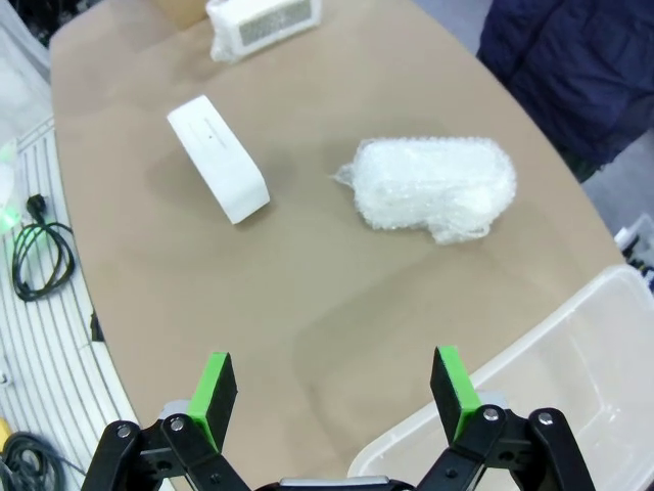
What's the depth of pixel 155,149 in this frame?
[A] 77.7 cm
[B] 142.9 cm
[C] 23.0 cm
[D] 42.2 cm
D
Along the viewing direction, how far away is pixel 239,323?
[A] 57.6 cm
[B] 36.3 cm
B
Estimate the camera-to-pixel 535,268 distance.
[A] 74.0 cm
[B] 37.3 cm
B
